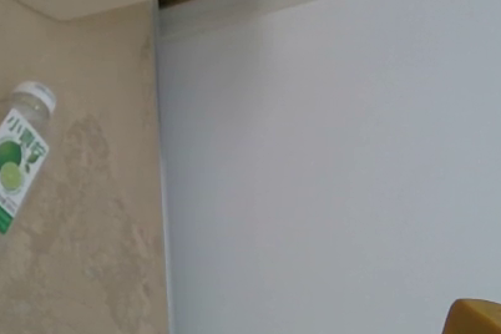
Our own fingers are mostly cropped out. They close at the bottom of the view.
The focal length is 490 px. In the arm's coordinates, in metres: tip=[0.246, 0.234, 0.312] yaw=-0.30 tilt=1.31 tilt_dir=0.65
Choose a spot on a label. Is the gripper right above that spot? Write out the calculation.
Label: at (0, 178)
Where the gripper would land: left of the image
Error right in the image ~ 0.168 m
Error up in the image ~ 0.128 m
Image right, in the arm's axes = (cos(yaw), sin(yaw)) = (cos(-0.30), sin(-0.30)) = (0.955, -0.296)
Image up, in the arm's axes = (-sin(yaw), cos(yaw)) = (0.296, 0.955)
Move = error right * image right + error up * image up = 0.168 * (0.955, -0.296) + 0.128 * (0.296, 0.955) = (0.198, 0.073) m
Goal = tip + move = (0.246, 0.234) + (0.198, 0.073) = (0.444, 0.307) m
Distance to move = sqrt(0.198**2 + 0.073**2) = 0.211 m
Lined up (within 0.02 m)? 0.211 >= 0.02, so no
